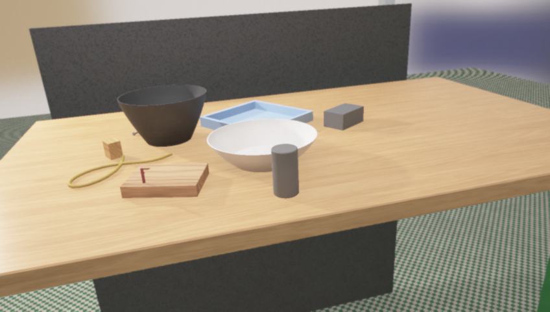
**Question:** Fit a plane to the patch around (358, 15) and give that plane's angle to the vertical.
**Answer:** 0 deg

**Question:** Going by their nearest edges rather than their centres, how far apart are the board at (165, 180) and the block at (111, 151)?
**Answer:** 104 mm

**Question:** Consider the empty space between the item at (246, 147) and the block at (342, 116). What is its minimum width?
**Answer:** 117 mm

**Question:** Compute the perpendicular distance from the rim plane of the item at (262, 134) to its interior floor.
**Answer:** 39 mm

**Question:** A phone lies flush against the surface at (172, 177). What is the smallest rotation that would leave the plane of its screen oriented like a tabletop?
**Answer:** 0 deg

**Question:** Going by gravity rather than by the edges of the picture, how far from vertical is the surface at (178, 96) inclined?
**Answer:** 20 deg

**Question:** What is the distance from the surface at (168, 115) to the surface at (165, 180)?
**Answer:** 176 mm

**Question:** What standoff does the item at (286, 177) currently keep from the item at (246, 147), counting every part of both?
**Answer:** 21 mm

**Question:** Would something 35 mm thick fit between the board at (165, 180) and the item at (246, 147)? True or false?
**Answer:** false

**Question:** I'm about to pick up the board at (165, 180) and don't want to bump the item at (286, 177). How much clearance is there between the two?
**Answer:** 108 mm

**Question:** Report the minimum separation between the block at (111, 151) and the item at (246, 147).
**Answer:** 171 mm

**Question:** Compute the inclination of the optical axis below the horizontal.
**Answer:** 22 deg

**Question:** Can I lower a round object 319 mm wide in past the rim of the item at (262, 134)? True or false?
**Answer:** false

